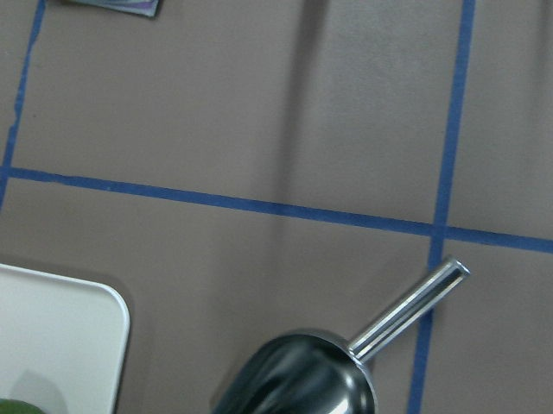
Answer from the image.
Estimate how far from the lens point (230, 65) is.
356 millimetres

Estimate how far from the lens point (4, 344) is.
365 millimetres

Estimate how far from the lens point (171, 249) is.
350 millimetres

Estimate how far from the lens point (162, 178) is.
358 millimetres

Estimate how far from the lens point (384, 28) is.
336 millimetres

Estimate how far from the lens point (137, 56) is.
372 millimetres

